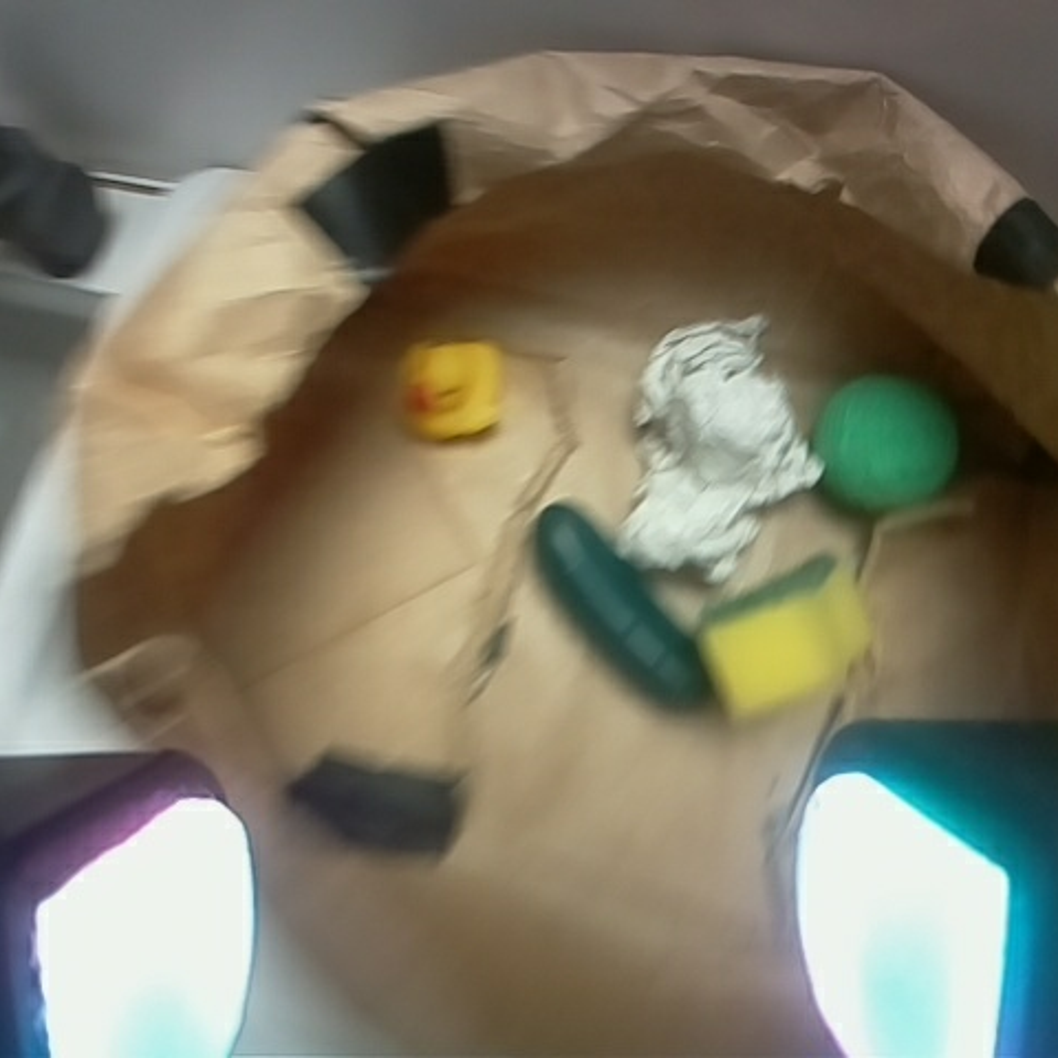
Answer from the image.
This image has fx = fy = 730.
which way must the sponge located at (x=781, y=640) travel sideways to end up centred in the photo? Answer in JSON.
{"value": "left"}
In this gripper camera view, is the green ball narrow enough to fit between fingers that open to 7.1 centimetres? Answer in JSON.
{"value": true}
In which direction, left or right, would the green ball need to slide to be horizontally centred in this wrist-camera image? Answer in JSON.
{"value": "left"}
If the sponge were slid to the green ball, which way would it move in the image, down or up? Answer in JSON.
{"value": "up"}
